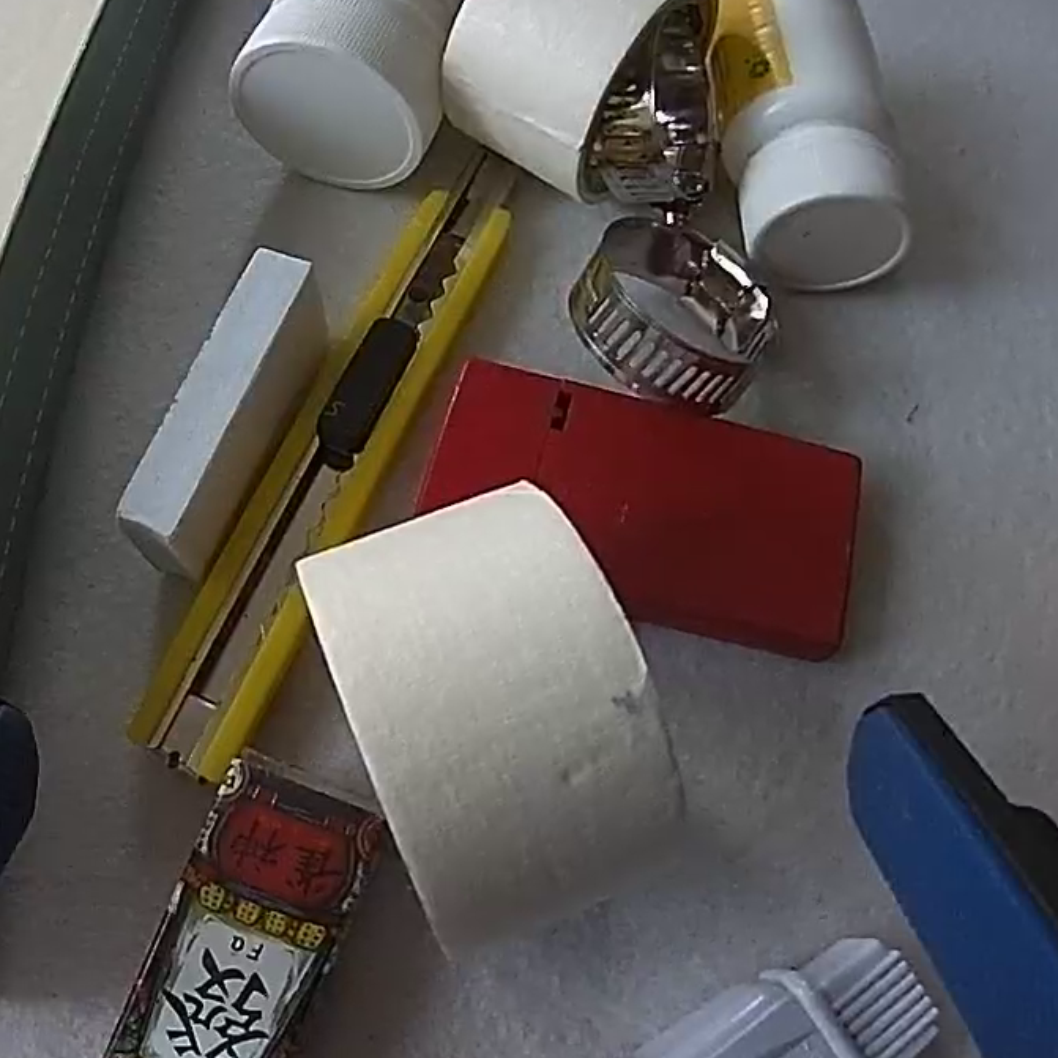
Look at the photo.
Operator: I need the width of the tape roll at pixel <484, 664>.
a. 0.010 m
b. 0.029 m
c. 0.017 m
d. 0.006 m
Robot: b. 0.029 m
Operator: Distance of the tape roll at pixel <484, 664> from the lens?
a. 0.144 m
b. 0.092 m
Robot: b. 0.092 m
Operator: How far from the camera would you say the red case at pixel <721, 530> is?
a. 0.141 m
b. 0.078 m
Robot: a. 0.141 m
